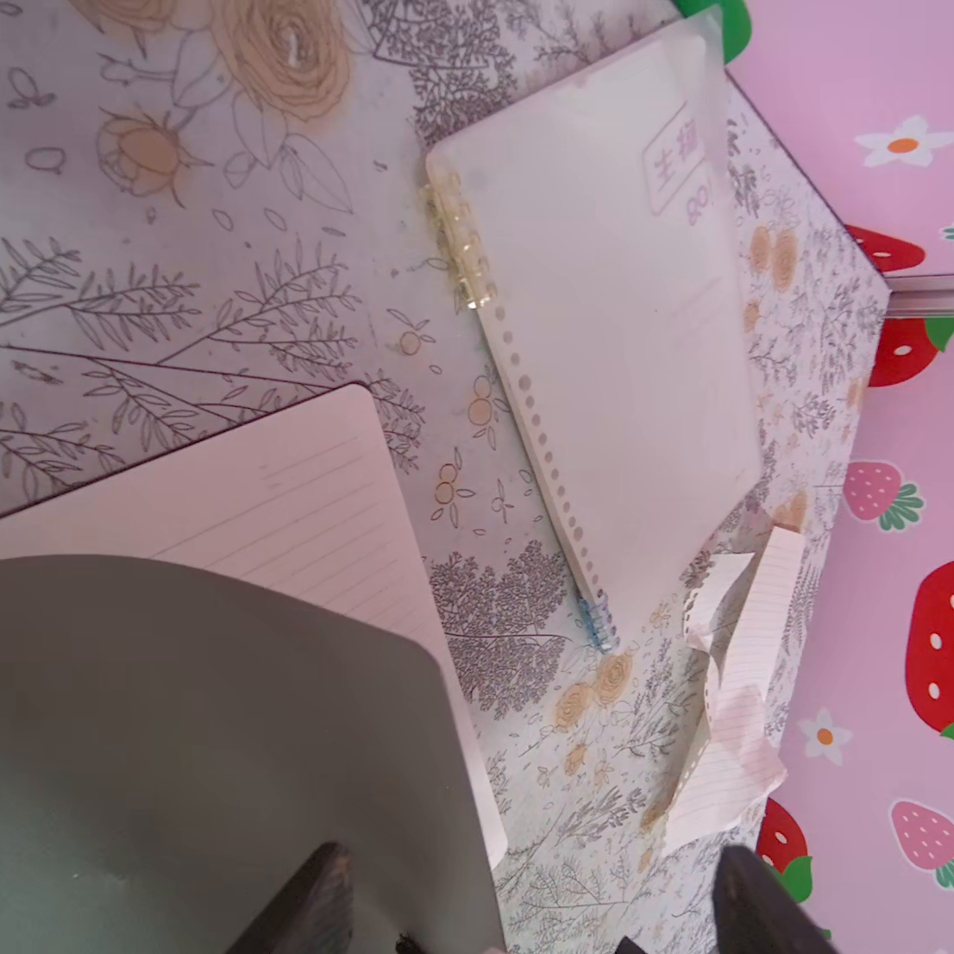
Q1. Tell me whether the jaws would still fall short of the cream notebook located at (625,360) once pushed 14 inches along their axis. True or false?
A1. false

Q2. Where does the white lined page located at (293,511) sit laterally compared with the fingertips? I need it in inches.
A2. left: 3.4

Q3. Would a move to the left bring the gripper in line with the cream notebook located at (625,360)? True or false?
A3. false

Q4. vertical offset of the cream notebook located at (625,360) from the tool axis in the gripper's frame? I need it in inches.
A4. up: 1.2

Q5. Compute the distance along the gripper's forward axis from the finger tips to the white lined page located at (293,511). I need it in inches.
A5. 4.6

